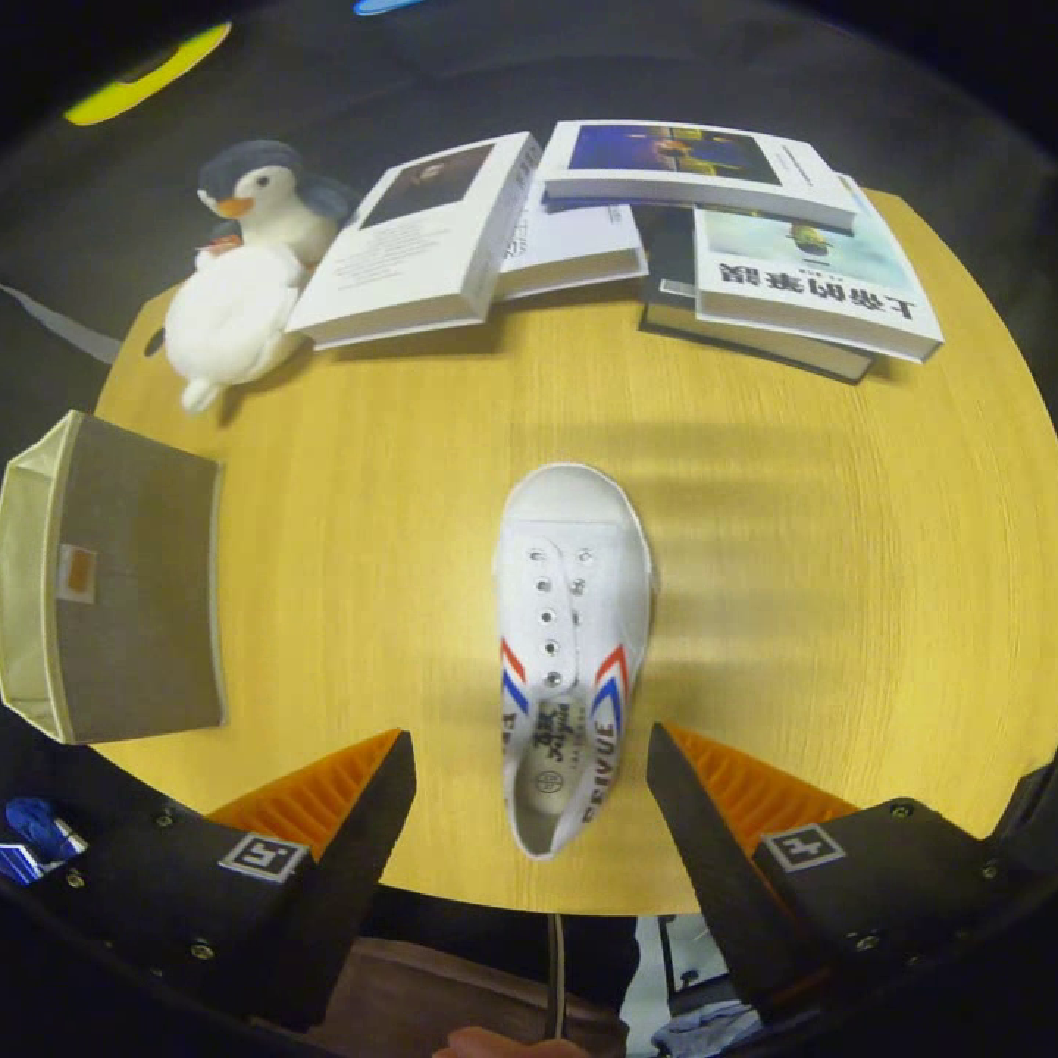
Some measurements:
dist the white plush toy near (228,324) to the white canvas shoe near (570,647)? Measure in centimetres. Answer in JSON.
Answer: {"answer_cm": 38.0}
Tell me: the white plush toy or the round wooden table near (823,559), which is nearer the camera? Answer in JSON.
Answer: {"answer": "round wooden table"}
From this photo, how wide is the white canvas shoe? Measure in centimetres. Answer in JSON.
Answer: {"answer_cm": 7.3}
